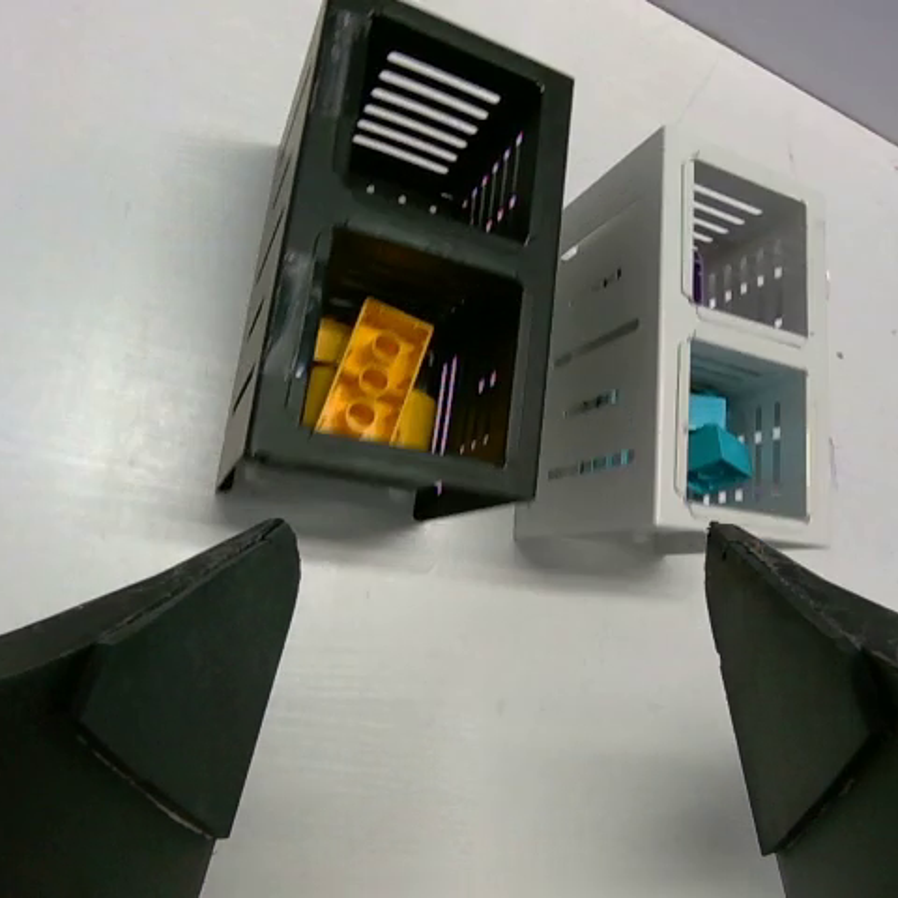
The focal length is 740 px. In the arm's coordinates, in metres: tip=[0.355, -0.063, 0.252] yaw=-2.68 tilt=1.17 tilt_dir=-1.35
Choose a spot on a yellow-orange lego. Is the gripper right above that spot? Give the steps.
Yellow-orange lego: pixel (386, 347)
Going straight down, the gripper lands at: (276, 583)
Offset right in the picture ≈ 0.023 m
Offset up in the picture ≈ 0.098 m
Picture right, in the arm's axes = (cos(yaw), sin(yaw)) = (cos(-2.68), sin(-2.68)) = (-0.895, -0.445)
Picture up, in the arm's axes = (-sin(yaw), cos(yaw)) = (0.445, -0.895)
Move = offset right × picture right + offset up × picture up = 0.023 × (-0.895, -0.445) + 0.098 × (0.445, -0.895) = (0.023, -0.098) m
Goal = tip + move = (0.355, -0.063) + (0.023, -0.098) = (0.378, -0.161) m
Length of the move = √(0.023² + (-0.098)²) = 0.101 m
Lined up (within 0.02 m)? 0.101 ≥ 0.02, so no
